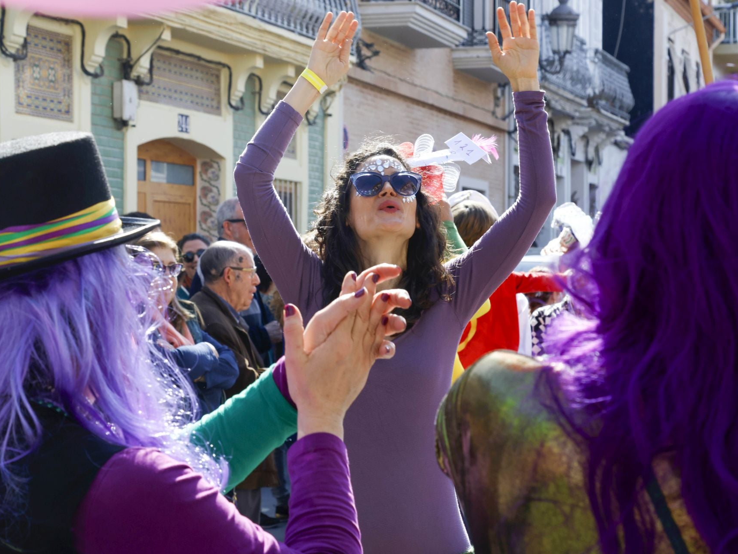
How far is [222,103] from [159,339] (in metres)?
9.54

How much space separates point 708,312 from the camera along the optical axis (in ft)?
3.58

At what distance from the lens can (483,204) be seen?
494cm

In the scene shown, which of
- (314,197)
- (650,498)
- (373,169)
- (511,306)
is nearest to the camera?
(650,498)

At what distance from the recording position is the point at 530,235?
262cm

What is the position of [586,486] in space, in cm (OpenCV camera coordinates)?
(26, 25, 111)

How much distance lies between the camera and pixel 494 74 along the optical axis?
16559 mm

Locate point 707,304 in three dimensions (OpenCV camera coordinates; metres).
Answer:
(0.39, 0.03, 1.09)

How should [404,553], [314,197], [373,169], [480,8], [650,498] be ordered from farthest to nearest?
[480,8]
[314,197]
[373,169]
[404,553]
[650,498]

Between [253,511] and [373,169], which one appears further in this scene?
[253,511]

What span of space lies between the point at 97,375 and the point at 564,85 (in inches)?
746

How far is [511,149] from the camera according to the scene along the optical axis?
1819 centimetres

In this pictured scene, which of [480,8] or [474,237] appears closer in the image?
[474,237]

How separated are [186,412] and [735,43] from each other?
102 ft

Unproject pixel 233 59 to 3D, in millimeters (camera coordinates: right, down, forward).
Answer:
(-1593, -2552, 10998)

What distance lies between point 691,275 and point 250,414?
3.05 ft

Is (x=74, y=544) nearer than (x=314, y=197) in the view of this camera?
Yes

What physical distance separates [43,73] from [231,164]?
3.04 m

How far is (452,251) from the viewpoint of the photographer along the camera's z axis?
3584 mm

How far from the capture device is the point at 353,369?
1483 mm

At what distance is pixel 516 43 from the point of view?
2595 mm

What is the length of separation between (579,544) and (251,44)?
10207 mm

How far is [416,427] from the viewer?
240 cm
